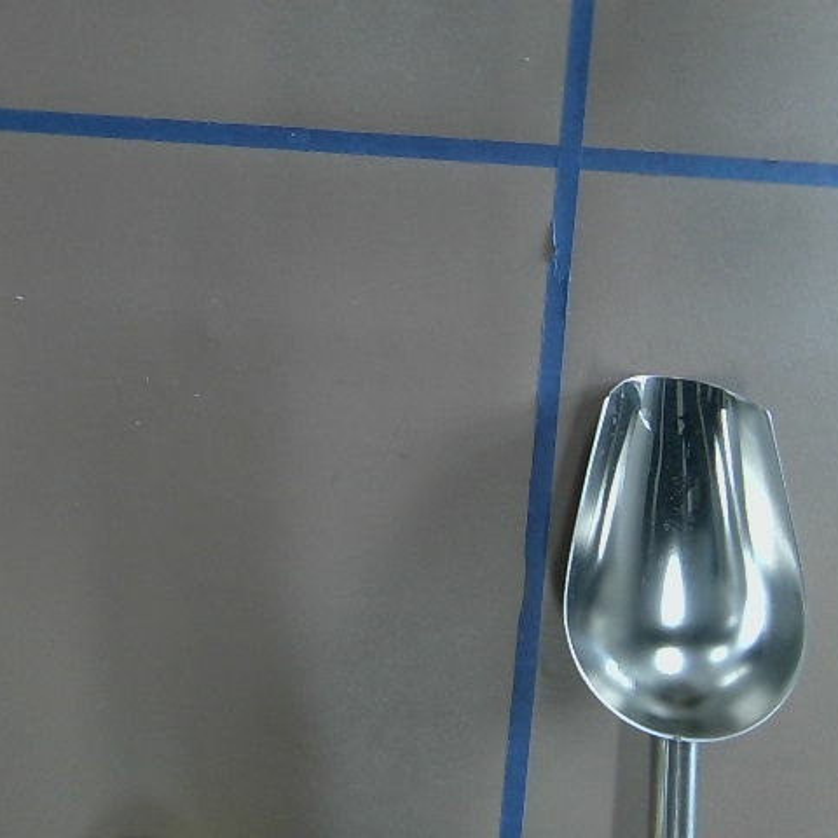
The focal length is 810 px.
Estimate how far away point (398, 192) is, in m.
0.358
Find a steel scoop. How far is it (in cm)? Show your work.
Location: (685, 610)
Opposite edges: (564, 607), (803, 607)
Apparent size = 803 - 564 = 239 px
True size: about 9.7 cm
Depth = focal length * true size / apparent size = 810 * 9.7 / 239 = 32.9 cm
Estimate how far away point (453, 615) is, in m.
0.364
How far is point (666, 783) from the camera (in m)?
0.361
